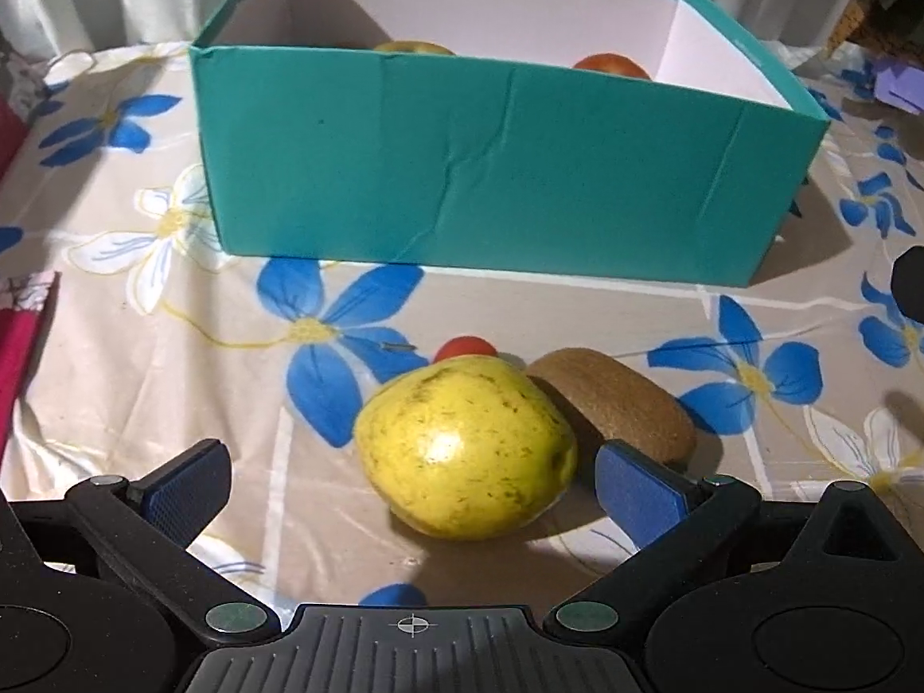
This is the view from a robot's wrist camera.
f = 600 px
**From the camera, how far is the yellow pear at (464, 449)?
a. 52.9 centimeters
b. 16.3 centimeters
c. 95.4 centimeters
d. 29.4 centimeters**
b.

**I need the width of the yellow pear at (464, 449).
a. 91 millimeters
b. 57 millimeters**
b.

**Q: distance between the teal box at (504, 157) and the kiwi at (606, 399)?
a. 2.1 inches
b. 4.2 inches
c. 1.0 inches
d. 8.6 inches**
b.

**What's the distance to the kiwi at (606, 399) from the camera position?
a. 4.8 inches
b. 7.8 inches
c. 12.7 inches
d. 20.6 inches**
b.

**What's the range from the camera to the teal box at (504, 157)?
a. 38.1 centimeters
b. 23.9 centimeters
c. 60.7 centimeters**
b.

